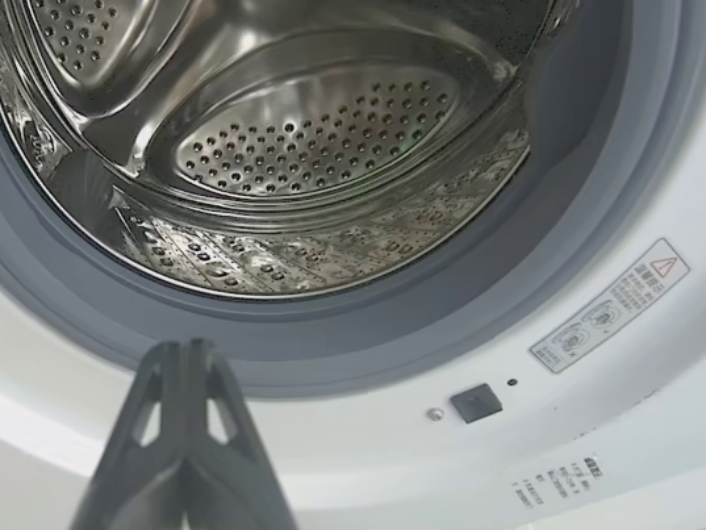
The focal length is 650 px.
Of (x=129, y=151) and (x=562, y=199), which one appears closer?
(x=562, y=199)

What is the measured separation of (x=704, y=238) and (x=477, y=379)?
12.6cm

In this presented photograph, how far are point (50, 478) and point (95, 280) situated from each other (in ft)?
0.446

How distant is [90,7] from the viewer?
62.7cm

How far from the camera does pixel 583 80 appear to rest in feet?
1.109

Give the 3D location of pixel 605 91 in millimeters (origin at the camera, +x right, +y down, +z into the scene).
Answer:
(105, -74, 319)

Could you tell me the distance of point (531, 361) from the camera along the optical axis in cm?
38.3

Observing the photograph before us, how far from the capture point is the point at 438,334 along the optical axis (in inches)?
14.43

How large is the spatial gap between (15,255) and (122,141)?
408mm

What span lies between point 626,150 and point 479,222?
0.089m

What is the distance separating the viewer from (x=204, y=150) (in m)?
0.720

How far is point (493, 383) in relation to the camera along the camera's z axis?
0.390m

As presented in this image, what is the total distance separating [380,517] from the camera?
417 mm

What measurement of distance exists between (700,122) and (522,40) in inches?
16.11

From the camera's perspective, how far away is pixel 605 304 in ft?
1.197

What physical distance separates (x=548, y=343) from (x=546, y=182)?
8.6 cm

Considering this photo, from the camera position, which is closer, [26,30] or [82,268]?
[82,268]

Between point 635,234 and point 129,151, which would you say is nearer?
point 635,234

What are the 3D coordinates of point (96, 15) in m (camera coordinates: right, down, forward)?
(-0.255, -0.253, 0.631)

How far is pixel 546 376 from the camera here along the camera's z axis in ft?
1.277

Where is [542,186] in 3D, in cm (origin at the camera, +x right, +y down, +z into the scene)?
(9.1, -3.8, 35.9)
